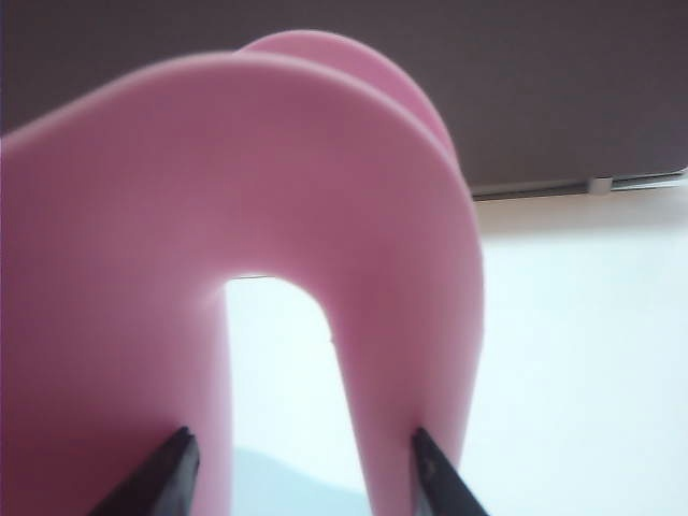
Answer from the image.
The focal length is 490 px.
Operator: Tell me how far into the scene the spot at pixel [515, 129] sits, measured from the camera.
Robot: 53.4 centimeters.
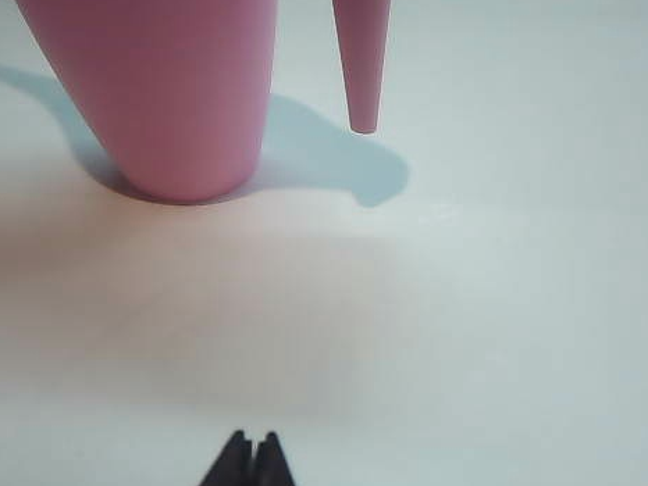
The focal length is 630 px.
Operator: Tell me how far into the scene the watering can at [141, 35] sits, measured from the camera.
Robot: 23.7 centimeters.
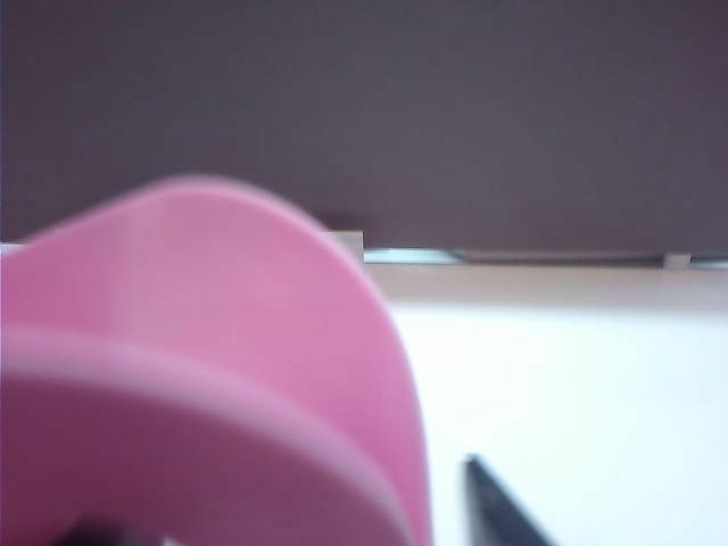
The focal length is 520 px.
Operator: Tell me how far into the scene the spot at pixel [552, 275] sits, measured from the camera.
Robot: 56.3 centimeters.
